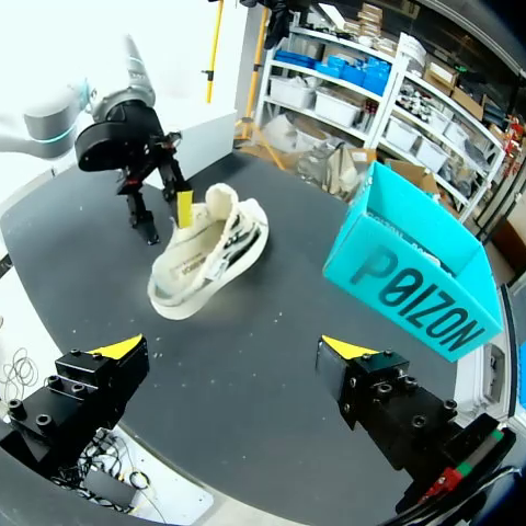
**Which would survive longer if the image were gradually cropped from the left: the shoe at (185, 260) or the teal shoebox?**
the teal shoebox

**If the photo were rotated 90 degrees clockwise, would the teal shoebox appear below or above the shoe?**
below

